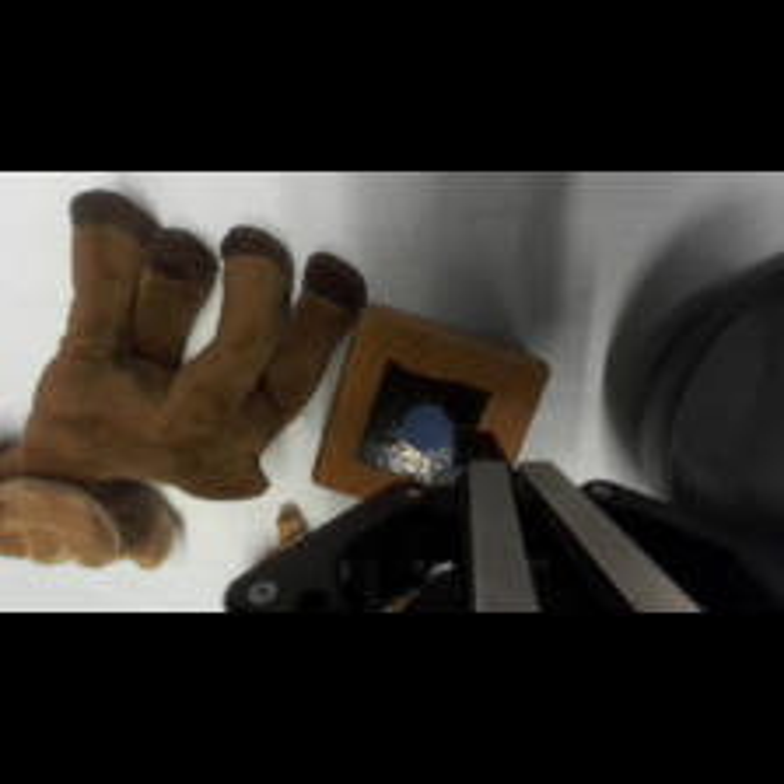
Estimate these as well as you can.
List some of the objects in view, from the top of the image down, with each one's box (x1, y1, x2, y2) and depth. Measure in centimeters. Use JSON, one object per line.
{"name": "brown plush toy animal", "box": [0, 192, 368, 567], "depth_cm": 18.0}
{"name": "black round container", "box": [644, 256, 784, 542], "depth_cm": 22.9}
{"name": "wooden square block", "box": [315, 308, 550, 497], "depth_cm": 19.3}
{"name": "small striped wooden object", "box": [276, 504, 308, 550], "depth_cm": 24.5}

